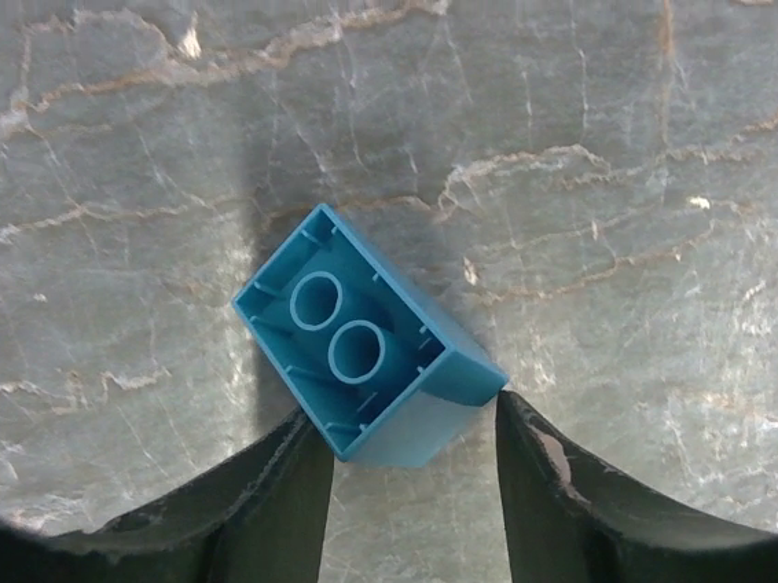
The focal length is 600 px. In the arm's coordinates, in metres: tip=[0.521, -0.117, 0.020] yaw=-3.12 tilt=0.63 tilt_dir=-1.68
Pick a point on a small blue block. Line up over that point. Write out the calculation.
Small blue block: pixel (392, 377)
Where the gripper would land: (412, 406)
Gap right in the picture ≈ -0.007 m
Gap up in the picture ≈ 0.018 m
Picture right, in the arm's axes = (cos(yaw), sin(yaw)) = (cos(-3.12), sin(-3.12)) = (-1.000, -0.022)
Picture up, in the arm's axes = (-sin(yaw), cos(yaw)) = (0.022, -1.000)
Move = gap right × picture right + gap up × picture up = -0.007 × (-1.000, -0.022) + 0.018 × (0.022, -1.000) = (0.007, -0.018) m
Target = tip + move = (0.521, -0.117) + (0.007, -0.018) = (0.528, -0.135) m
Distance to move = √(0.007² + (-0.018)²) = 0.019 m
Lined up to begin with (within 0.02 m)? 0.019 < 0.02, so yes
